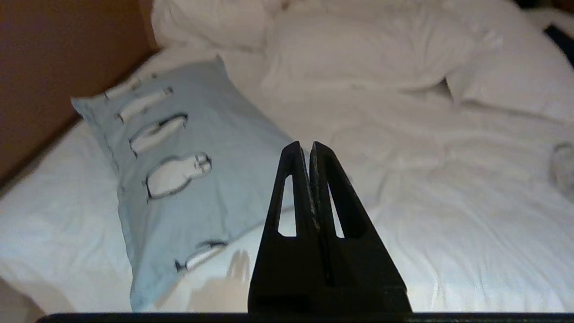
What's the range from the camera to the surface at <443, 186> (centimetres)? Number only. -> 64.4
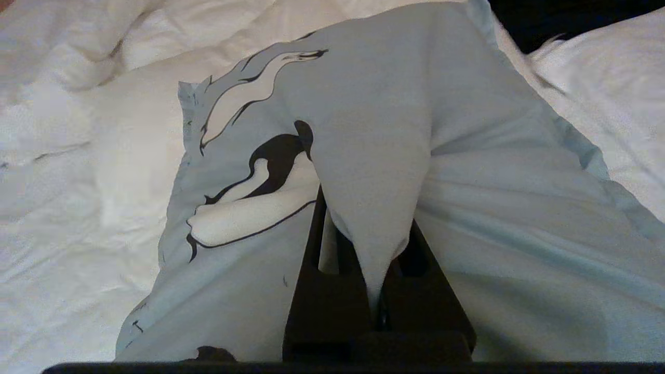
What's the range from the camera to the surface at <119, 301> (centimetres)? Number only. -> 68.0
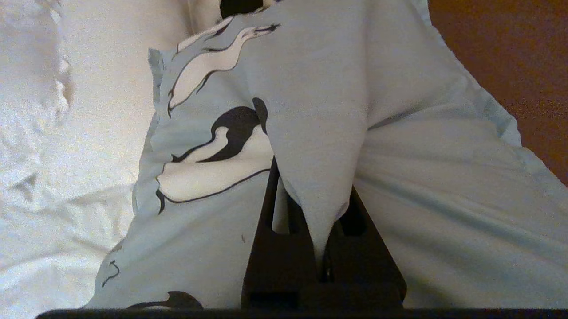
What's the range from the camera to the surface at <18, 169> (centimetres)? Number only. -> 73.0
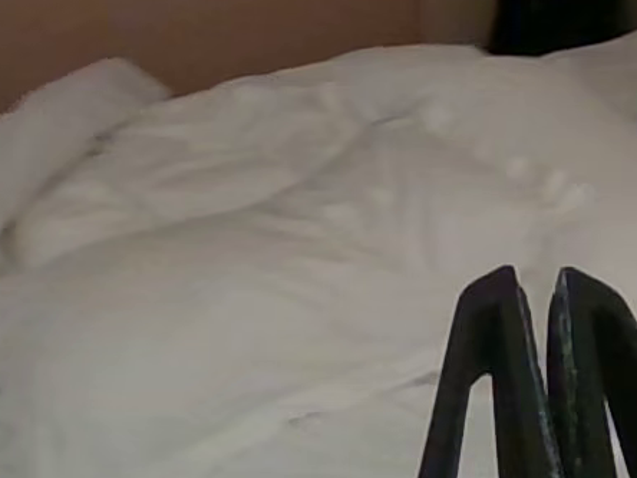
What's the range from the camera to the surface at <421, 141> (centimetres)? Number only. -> 136.5
